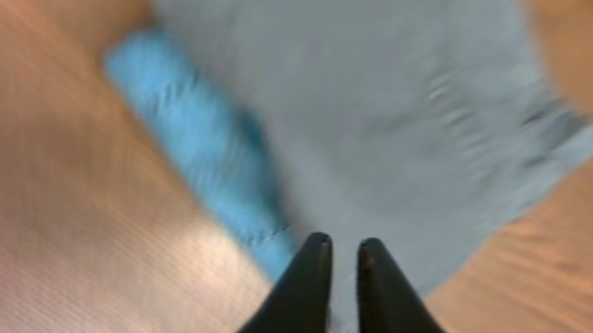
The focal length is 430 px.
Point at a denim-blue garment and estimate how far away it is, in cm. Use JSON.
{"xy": [205, 133], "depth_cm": 27.5}
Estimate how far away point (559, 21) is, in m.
0.46
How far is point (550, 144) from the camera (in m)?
0.32
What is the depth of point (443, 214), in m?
0.29
